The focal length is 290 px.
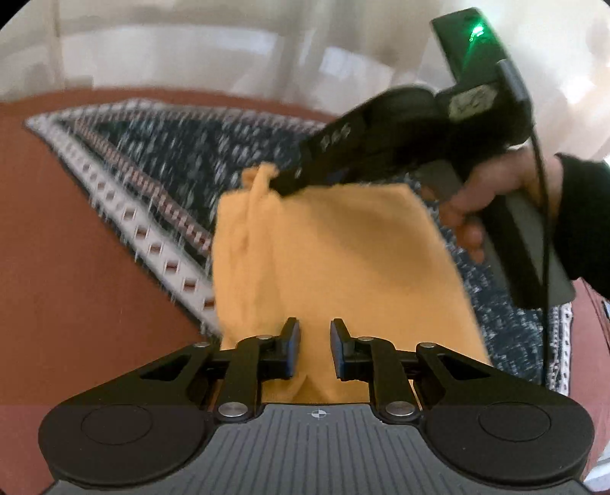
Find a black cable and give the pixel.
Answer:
(547, 228)

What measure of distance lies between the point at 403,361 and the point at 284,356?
0.04 meters

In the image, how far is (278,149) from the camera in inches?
12.07

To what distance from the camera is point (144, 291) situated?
165 millimetres

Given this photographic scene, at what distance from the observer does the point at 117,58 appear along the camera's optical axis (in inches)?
11.52

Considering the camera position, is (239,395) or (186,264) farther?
(186,264)

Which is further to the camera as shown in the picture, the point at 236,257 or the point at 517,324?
the point at 517,324

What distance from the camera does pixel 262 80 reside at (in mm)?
389

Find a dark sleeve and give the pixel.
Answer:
(583, 217)

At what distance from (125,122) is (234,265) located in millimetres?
272

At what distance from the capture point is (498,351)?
0.732 feet

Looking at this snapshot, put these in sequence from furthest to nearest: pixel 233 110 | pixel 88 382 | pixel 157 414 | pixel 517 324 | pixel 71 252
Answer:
pixel 233 110
pixel 517 324
pixel 71 252
pixel 88 382
pixel 157 414

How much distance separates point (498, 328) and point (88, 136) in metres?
0.51

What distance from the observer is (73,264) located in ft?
0.50

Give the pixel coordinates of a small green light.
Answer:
(476, 30)

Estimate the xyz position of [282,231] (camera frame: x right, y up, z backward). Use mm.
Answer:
(-20, 18, -181)

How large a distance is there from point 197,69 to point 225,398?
47.5cm

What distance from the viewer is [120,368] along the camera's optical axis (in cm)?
13.1

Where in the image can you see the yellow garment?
[343, 248]

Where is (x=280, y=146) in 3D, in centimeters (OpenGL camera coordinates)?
(-3.9, 13.2, -31.1)

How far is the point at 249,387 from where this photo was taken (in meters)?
0.07
